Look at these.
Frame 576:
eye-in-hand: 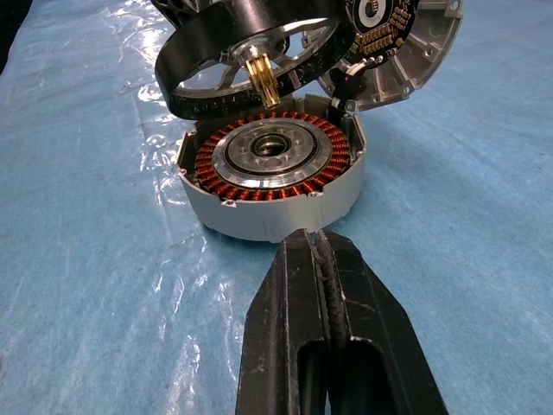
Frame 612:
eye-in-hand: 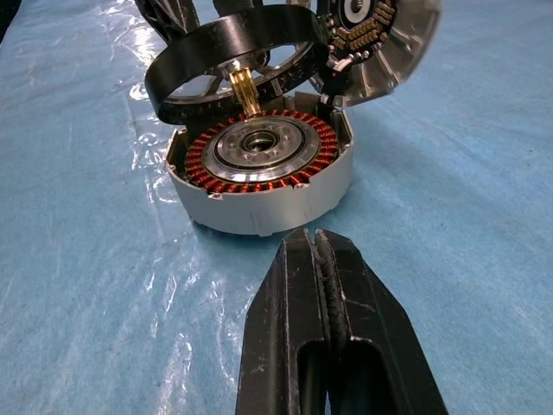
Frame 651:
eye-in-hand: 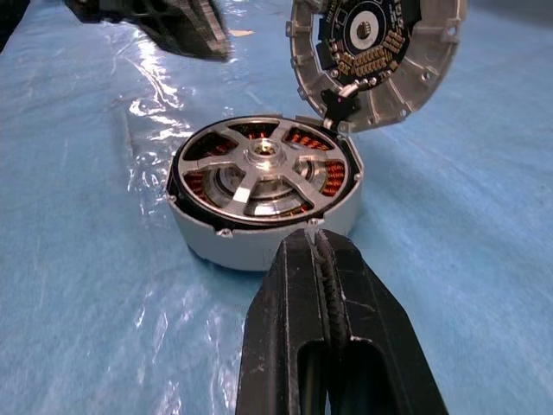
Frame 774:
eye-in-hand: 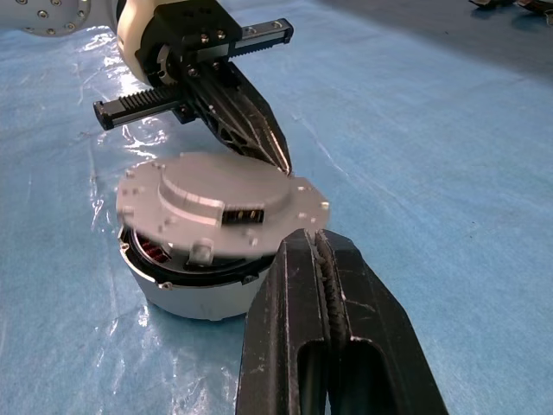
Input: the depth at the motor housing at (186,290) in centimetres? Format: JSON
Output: {"value_cm": 14}
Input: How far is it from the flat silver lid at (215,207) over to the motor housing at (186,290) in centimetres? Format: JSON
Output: {"value_cm": 4}
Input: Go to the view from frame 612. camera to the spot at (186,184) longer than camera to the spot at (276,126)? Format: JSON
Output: {"value": false}
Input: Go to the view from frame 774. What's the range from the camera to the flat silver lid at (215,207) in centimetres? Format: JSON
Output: {"value_cm": 13}
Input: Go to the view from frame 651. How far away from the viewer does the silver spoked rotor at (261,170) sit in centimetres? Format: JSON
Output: {"value_cm": 16}
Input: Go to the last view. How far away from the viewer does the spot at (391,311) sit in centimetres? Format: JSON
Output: {"value_cm": 7}
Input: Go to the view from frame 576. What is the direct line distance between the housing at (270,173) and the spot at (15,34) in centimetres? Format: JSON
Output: {"value_cm": 51}
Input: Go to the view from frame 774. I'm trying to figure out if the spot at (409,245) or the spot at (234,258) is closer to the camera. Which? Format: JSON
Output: {"value": "spot at (234,258)"}
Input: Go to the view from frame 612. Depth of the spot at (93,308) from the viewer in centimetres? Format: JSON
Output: {"value_cm": 16}
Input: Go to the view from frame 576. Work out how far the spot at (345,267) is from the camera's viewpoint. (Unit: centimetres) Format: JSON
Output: {"value_cm": 7}
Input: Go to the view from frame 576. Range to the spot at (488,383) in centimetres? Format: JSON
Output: {"value_cm": 12}
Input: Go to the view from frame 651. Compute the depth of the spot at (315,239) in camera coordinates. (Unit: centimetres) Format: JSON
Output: {"value_cm": 9}
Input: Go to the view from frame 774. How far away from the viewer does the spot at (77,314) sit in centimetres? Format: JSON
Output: {"value_cm": 18}
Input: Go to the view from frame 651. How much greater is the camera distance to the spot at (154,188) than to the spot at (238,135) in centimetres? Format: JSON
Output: {"value_cm": 4}
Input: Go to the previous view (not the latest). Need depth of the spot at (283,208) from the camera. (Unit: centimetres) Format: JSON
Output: {"value_cm": 15}
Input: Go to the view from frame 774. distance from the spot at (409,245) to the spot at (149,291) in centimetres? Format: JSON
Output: {"value_cm": 14}
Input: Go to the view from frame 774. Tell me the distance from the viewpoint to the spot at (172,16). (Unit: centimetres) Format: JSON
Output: {"value_cm": 17}
